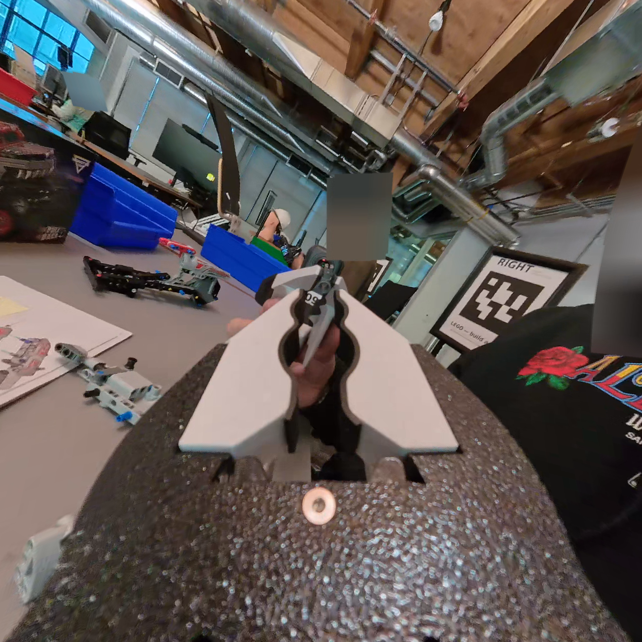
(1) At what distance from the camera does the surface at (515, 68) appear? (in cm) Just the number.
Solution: 256.3
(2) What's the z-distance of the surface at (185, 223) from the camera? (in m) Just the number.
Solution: 1.179
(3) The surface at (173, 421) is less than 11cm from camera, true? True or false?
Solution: True
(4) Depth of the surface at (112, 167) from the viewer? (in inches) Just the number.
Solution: 108.4
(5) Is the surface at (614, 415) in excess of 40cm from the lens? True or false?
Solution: False
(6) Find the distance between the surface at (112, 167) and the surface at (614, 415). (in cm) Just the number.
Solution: 383.8
